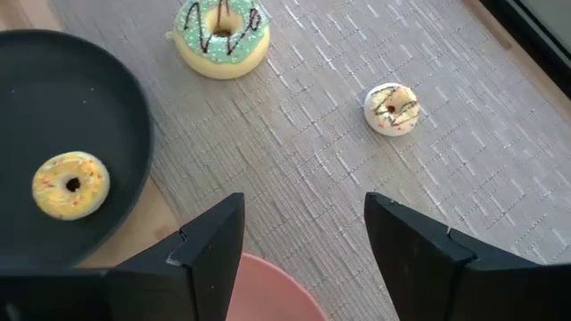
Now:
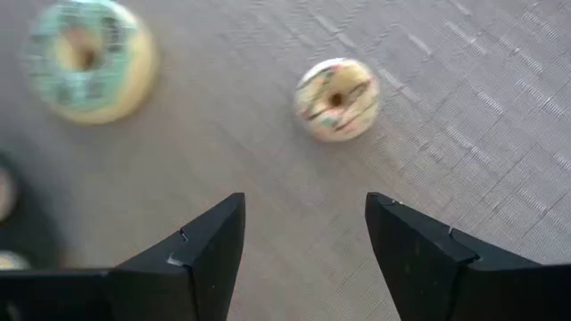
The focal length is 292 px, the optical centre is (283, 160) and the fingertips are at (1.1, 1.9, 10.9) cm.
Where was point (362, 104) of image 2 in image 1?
[411, 114]
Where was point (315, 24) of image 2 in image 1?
[380, 61]
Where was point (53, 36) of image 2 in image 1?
[207, 7]
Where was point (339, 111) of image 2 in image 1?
[395, 115]
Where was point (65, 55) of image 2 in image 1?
[210, 24]
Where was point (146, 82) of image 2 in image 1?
[259, 60]
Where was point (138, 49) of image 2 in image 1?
[266, 35]
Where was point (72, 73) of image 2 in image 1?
[213, 35]
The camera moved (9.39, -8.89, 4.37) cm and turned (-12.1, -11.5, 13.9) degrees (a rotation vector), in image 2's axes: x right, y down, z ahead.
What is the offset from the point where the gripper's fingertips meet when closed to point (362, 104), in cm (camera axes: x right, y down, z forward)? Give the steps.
Same point in image 1: (411, 114)
Lens distortion: small
With the camera's turn undone = (411, 114) rotated by (12.1, 11.5, -13.9) degrees = (475, -6)
Disparity in x = 475 - 362 = 113 px
Pixels from centre = 475 - 283 = 192 px
Depth = (focal length * move right - pixels from centre * move ahead) / disparity = (292 * 9.39 - 192 * 4.37) / 113 = (2741.88 - 839.04) / 113 = 1902.84 / 113 = 16.8 cm
Right of the camera = (x - centre x) * depth / focal length = (362 - 283) * 16.8 / 292 = 4.5 cm
Down from the camera = (y - centre y) * depth / focal length = (104 - 160) * 16.8 / 292 = -3.2 cm
From the fingertips = (right, down, depth) - fingertips = (4.5, -3.2, 16.8) - (1.1, 1.9, 10.9) = (3.4, -5.1, 5.9) cm
Between the fingers? no
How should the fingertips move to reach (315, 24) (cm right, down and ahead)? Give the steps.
Same point in image 1: (380, 61)
Lens distortion: small
With the camera's turn undone = (380, 61) rotated by (12.1, 11.5, -13.9) degrees = (425, -61)
Disparity in x = 425 - 315 = 110 px
Pixels from centre = 425 - 283 = 142 px
Depth = (focal length * move right - pixels from centre * move ahead) / disparity = (292 * 9.39 - 142 * 4.37) / 110 = (2741.88 - 620.54) / 110 = 2121.34 / 110 = 19.3 cm
Right of the camera = (x - centre x) * depth / focal length = (315 - 283) * 19.3 / 292 = 2.1 cm
Down from the camera = (y - centre y) * depth / focal length = (24 - 160) * 19.3 / 292 = -9.0 cm
From the fingertips = (right, down, depth) - fingertips = (2.1, -9.0, 19.3) - (1.1, 1.9, 10.9) = (1.0, -10.9, 8.4) cm
Between the fingers? no
